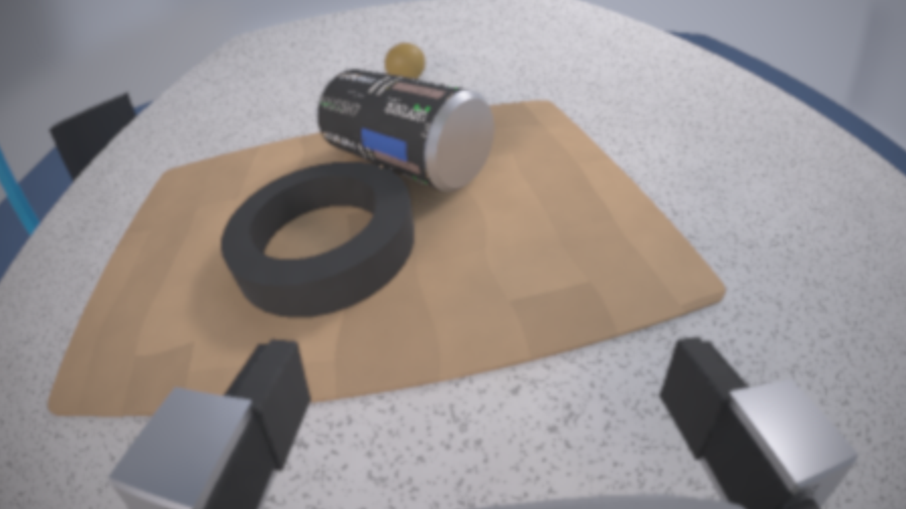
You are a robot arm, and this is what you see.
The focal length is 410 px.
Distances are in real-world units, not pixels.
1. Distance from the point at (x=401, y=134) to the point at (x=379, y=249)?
Approximately 80mm.
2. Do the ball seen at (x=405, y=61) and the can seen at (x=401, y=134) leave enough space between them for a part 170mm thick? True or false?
False.
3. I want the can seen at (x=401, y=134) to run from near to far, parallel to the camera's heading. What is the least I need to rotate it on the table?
Approximately 47 degrees.
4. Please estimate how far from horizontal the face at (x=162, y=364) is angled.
Approximately 0 degrees.
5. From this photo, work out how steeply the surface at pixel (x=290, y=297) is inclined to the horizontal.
Approximately 90 degrees.
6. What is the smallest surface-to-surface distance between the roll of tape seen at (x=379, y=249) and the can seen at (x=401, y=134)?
Approximately 7mm.
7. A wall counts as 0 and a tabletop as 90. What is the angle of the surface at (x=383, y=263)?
Approximately 1 degree.
